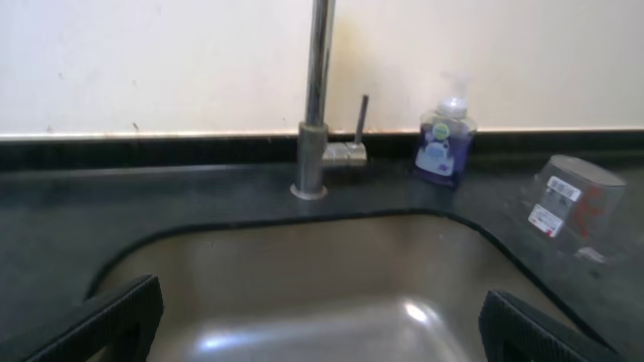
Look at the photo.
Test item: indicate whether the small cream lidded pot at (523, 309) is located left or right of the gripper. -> I can't see the small cream lidded pot here.
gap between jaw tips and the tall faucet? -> roughly 31.5cm
